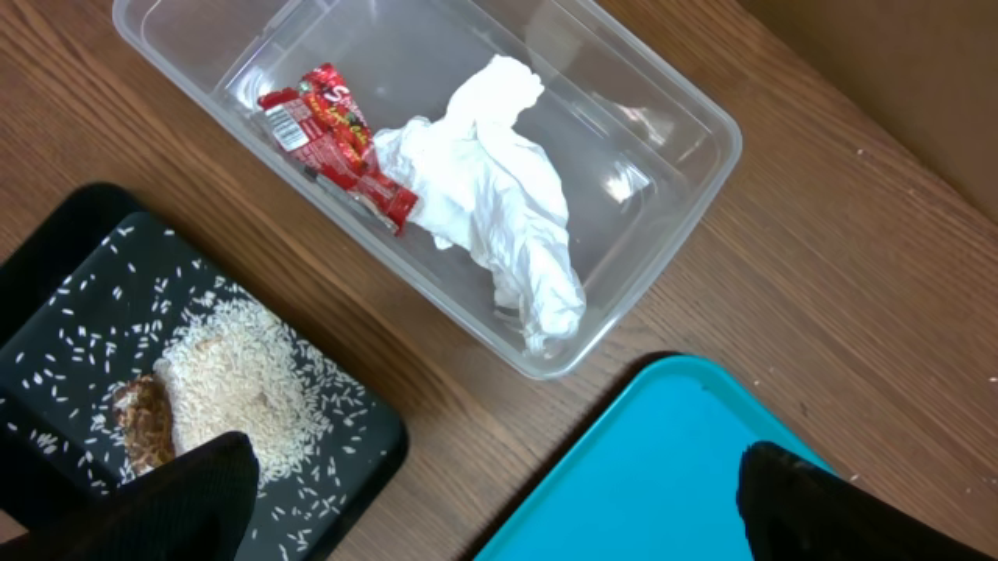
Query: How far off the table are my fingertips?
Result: I'd estimate 27.3cm.
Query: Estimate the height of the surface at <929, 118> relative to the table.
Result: Its height is 3.3cm.
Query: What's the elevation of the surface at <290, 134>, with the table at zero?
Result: It's 2.8cm up.
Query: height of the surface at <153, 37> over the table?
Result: Its height is 8.8cm.
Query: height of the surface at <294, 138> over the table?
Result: It's 2.8cm up.
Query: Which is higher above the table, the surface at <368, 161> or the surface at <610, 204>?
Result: The surface at <368, 161> is higher.
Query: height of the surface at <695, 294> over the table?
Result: Its height is 0.0cm.
